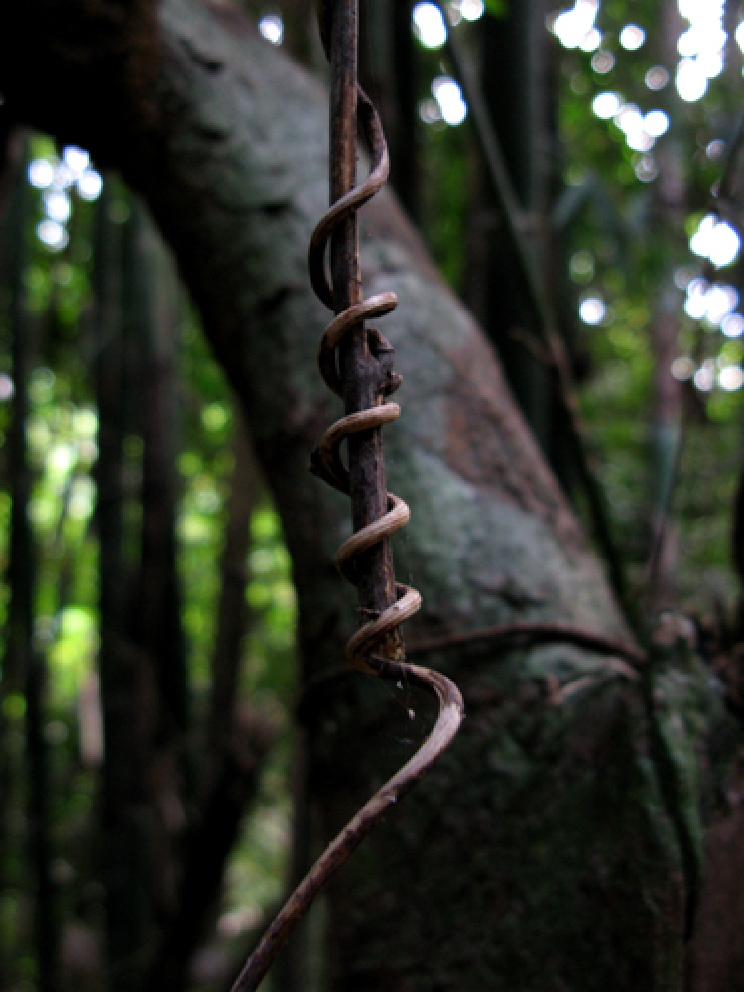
### longest dimension the spiral loop of vine at <372, 413>
In mm, please. Roughly is fine. Answer in a sentence.
Based on the photo, the length of the spiral loop of vine at <372, 413> is estimated at 170 millimeters.

### depth from camera for the spiral loop of vine at <372, 413>
In mm, please. Roughly is fine. Answer in a sentence.
The camera's distance to the spiral loop of vine at <372, 413> comes out to 372 millimeters.

